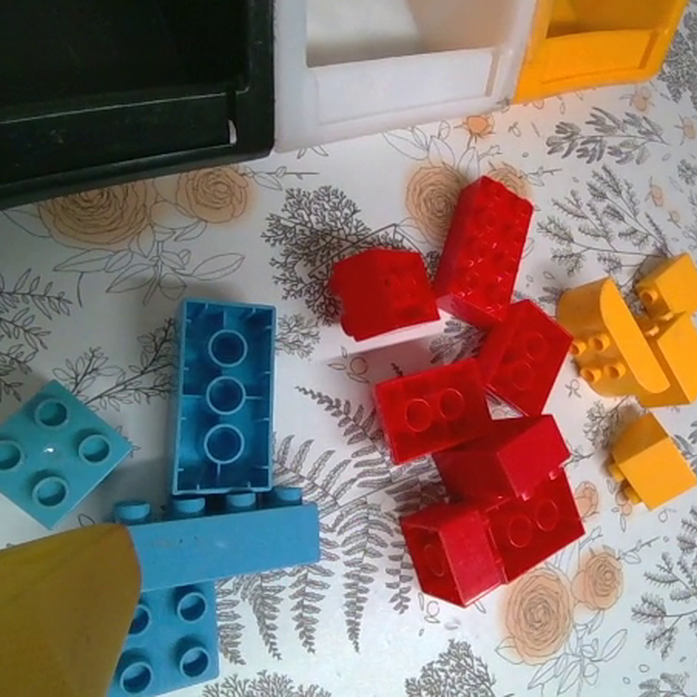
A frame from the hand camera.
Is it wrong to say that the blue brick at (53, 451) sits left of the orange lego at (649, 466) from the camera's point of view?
No

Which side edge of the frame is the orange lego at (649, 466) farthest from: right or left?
Left

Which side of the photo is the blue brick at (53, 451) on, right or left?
Left

